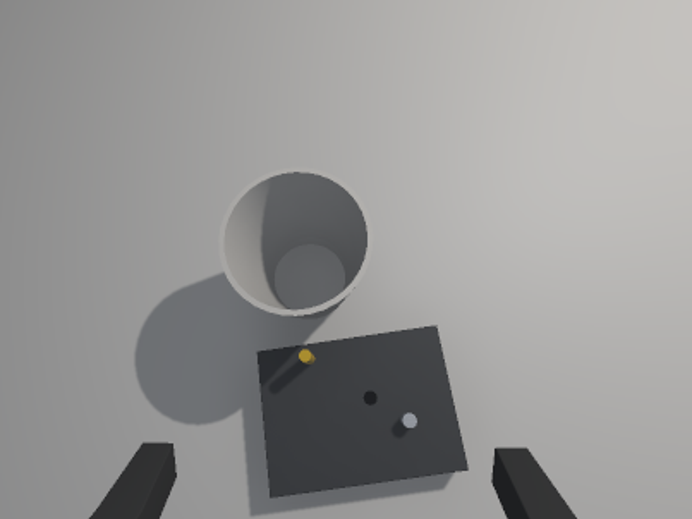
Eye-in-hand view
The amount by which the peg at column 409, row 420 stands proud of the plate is 1 centimeter.
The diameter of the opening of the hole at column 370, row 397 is 1 centimeter.
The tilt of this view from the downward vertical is 15 deg.
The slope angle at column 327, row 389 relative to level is 0 deg.
